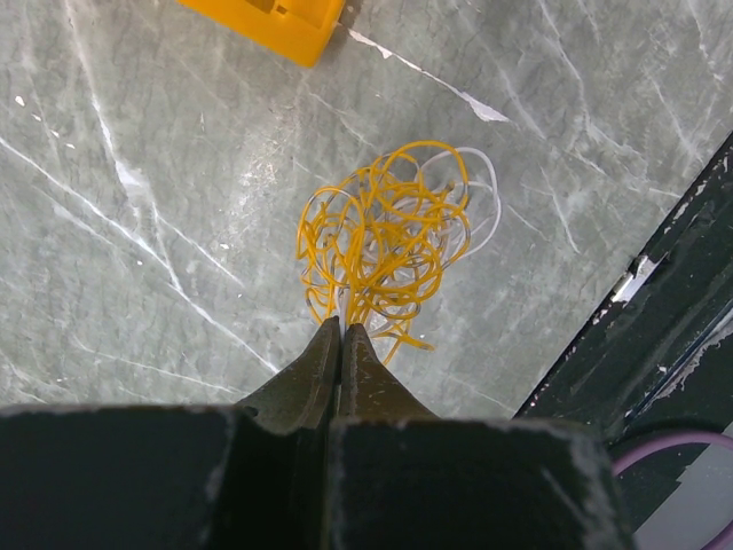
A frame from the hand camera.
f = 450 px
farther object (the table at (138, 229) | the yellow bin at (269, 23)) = table
